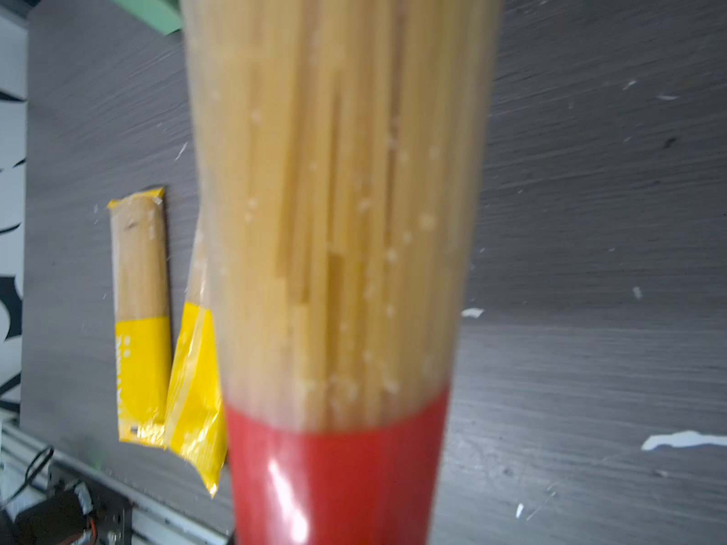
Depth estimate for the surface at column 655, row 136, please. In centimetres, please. Estimated at 18.7 centimetres.
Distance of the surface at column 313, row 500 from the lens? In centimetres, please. The surface at column 313, row 500 sits about 6.3 centimetres away.
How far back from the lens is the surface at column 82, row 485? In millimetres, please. 358 millimetres from the camera.
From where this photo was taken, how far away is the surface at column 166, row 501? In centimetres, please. The surface at column 166, row 501 sits about 31.5 centimetres away.
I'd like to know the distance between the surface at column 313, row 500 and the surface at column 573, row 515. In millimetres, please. Around 201 millimetres.
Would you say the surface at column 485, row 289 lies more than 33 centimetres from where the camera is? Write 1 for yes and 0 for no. 0
